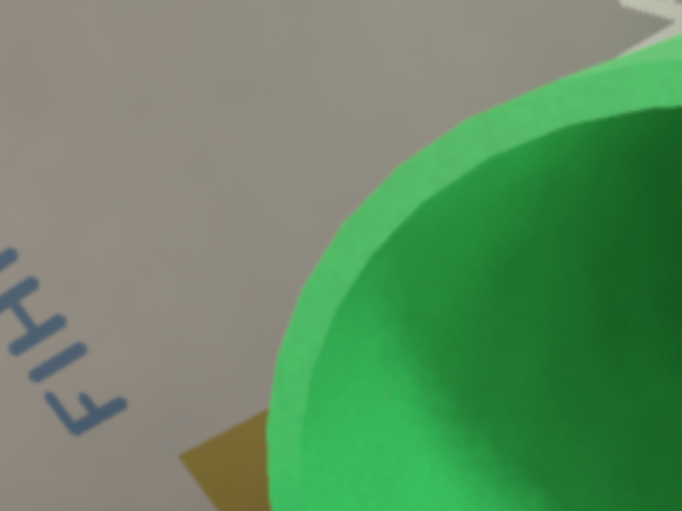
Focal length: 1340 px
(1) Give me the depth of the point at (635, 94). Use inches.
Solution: 3.4 in
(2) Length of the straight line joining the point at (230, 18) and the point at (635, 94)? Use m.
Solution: 0.131 m
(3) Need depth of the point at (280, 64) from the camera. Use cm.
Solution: 21.0 cm
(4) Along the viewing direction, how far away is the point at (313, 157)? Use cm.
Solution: 21.3 cm
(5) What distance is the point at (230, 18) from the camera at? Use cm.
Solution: 21.1 cm
